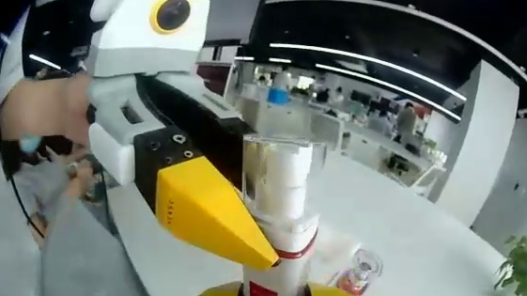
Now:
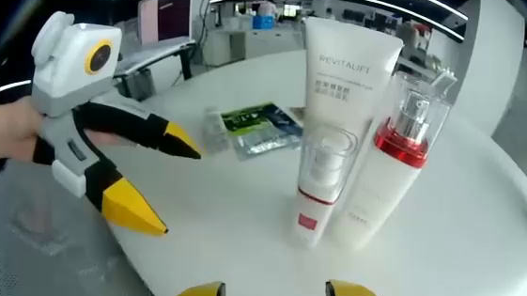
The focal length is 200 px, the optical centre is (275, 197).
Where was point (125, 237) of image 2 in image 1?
out of view
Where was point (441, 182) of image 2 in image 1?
[398, 287]
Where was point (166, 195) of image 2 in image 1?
[195, 278]
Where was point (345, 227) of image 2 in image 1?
out of view
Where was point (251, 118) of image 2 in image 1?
hidden
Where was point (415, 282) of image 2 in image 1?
out of view
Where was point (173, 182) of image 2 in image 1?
[200, 269]
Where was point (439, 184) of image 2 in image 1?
[396, 289]
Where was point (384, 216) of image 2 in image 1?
out of view
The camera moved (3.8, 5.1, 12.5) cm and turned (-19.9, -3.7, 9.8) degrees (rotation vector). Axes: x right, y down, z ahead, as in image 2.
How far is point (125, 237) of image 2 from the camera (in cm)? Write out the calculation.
In image 1: out of view, so can't triangulate
Depth ≈ 19.2 cm
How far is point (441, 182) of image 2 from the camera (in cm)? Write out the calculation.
In image 1: (398, 287)
Lens distortion: too large to triangulate
Depth ≈ 26.7 cm
